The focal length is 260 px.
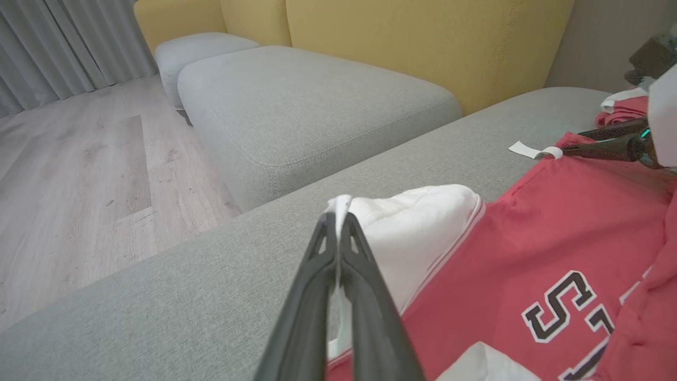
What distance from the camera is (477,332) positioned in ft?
0.56

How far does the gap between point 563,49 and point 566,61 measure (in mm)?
34

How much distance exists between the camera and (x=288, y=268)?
232 mm

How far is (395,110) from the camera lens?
557 mm

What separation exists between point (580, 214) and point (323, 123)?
41.5cm

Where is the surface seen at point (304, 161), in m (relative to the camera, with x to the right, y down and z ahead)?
(-0.060, -0.072, 0.462)

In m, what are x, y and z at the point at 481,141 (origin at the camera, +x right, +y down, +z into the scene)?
(0.203, -0.087, 0.366)

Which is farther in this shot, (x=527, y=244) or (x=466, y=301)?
(x=527, y=244)

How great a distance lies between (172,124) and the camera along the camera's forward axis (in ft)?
5.02

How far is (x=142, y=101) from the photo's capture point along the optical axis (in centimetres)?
195.2

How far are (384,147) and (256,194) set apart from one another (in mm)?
270

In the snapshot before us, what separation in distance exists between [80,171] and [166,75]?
0.64m

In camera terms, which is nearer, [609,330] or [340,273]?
[340,273]

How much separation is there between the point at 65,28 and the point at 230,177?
305.4 centimetres

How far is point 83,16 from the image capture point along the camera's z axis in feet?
7.07

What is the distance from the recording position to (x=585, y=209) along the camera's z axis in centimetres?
23.6

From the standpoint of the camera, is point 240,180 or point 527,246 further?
point 240,180

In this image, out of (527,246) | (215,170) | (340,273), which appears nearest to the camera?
(340,273)

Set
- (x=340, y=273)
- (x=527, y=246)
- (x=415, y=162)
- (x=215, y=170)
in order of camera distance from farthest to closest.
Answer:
(x=215, y=170) → (x=415, y=162) → (x=527, y=246) → (x=340, y=273)

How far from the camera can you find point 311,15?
109.0 centimetres

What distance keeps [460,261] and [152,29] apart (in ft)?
9.34

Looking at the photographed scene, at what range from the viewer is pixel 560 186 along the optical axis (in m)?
0.26

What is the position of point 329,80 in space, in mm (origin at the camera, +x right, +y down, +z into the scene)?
(-23, -316, 668)
